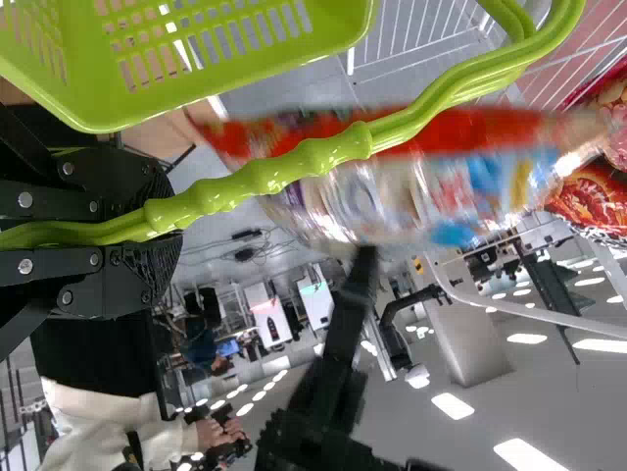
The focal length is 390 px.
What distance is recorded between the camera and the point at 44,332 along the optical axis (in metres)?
1.193

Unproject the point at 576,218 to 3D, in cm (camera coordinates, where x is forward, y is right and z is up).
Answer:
(50.9, 35.2, 1.8)

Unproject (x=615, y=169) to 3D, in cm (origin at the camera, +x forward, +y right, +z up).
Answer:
(44.7, 35.6, 7.3)

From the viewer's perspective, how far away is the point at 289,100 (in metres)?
1.824

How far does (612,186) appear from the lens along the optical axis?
45.3 centimetres

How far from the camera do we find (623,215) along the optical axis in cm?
46.3

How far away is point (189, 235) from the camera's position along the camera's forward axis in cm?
313.8

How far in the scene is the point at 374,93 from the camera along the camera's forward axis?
72.3 cm

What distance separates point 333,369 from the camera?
293mm

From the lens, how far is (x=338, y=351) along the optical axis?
0.289m

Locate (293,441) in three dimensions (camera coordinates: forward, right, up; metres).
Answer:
(0.302, -0.015, -0.165)

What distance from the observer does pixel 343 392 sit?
301 millimetres
